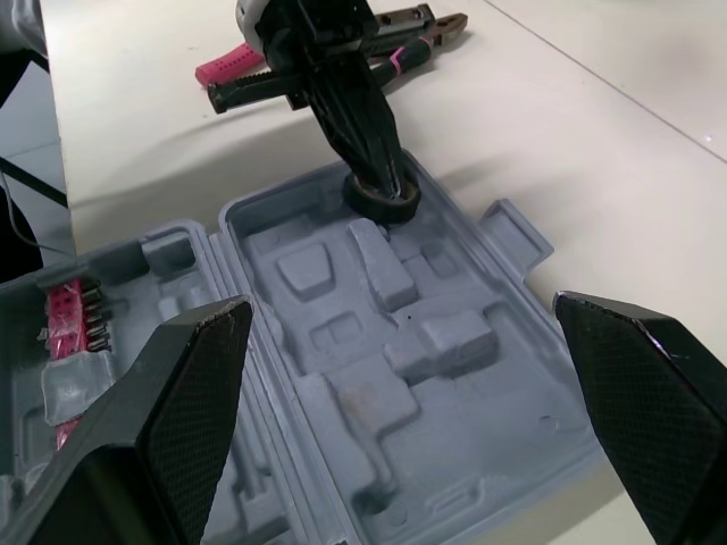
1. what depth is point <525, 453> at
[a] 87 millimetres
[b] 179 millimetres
b
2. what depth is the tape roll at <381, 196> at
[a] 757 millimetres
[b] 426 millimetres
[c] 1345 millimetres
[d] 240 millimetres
d
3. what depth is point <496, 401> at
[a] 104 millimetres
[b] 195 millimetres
b
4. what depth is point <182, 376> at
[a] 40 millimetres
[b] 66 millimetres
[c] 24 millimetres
b
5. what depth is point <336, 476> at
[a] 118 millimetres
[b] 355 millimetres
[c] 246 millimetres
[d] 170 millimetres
d
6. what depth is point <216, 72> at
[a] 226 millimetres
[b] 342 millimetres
b
